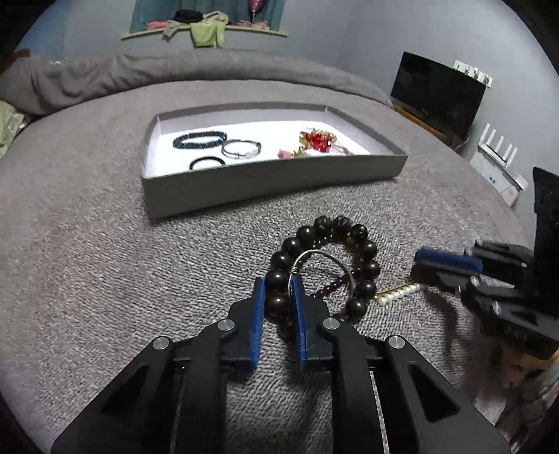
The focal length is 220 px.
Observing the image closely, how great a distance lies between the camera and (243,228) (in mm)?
156

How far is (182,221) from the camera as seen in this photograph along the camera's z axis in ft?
0.497

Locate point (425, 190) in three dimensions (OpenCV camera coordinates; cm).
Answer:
(20.7, -5.7, 25.2)

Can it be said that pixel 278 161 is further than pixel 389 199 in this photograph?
No

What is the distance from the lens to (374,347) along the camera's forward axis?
69 mm

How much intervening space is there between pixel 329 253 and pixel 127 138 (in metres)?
0.314

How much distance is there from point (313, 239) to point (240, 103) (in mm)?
245

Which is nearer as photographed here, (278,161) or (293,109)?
(278,161)

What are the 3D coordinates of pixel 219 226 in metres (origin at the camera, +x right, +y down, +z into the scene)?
(-0.044, -0.004, 0.154)

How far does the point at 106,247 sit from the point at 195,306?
0.088 meters

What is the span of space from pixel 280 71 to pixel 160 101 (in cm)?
45.5

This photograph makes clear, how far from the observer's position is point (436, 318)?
115 mm

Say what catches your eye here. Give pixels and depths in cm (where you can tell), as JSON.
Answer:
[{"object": "dark monitor", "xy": [437, 94], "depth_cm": 92.2}, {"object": "dark wooden bead bracelet", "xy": [363, 251]}, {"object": "silver wire bangle", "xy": [334, 258]}, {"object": "pearl hair pin", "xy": [398, 295], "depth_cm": 12.6}, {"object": "grey tray", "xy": [266, 185], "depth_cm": 16.8}]

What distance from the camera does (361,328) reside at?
0.369 ft

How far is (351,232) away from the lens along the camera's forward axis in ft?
0.498

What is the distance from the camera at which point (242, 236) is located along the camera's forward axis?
0.495ft

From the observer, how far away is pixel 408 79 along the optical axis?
1065mm

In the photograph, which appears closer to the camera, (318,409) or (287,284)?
(318,409)
